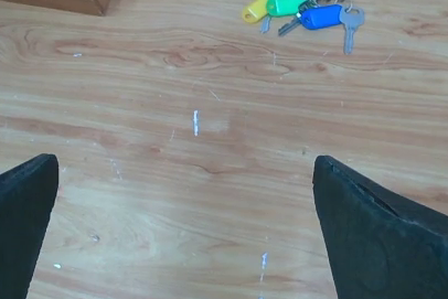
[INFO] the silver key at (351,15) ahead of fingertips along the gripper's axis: 27.6 centimeters.
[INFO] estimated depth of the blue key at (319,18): 43.9 centimeters.
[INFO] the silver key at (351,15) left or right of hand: Right.
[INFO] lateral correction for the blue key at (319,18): Right.
